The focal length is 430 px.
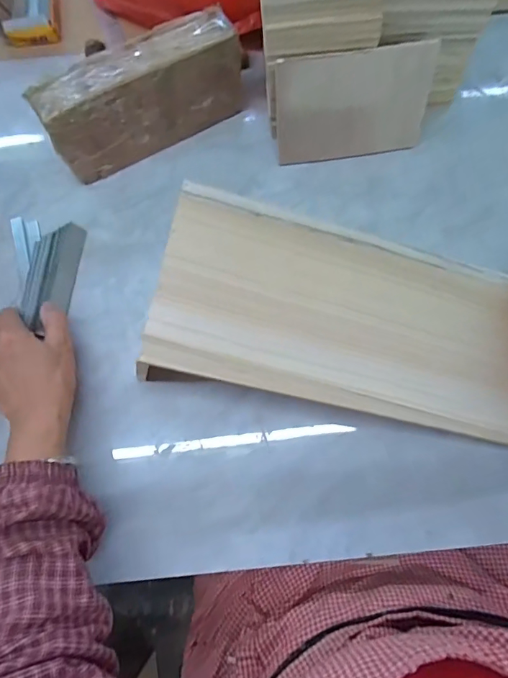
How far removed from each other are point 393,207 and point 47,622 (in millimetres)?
474

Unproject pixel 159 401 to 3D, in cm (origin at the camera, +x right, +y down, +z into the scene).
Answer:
(-9.2, 6.0, 42.0)

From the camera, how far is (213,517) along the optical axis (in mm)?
385

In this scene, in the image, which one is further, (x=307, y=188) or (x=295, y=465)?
(x=307, y=188)

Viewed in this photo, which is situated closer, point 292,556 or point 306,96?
point 292,556

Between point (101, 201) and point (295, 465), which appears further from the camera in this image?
point (101, 201)

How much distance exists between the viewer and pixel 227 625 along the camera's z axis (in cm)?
41.4

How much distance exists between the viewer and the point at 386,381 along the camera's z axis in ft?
1.184

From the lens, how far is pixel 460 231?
462 millimetres

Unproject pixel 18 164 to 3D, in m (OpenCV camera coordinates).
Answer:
(-0.270, -0.200, 0.497)

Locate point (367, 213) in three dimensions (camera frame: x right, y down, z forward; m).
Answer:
(0.124, -0.137, 0.474)

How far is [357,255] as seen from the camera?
374 millimetres

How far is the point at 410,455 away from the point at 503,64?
0.492m

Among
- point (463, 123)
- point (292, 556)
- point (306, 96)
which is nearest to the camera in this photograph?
point (292, 556)

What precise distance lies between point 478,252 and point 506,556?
0.303m

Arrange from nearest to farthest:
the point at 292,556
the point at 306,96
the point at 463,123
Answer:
the point at 292,556, the point at 306,96, the point at 463,123

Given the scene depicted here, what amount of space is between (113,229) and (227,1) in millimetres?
286

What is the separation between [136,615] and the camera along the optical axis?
38.88 inches

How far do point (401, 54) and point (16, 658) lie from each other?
55.6 cm

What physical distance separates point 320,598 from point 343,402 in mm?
188

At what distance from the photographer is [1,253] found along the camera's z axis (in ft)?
1.543

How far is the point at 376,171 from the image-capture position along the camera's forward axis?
0.485 m

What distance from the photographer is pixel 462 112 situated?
0.495m
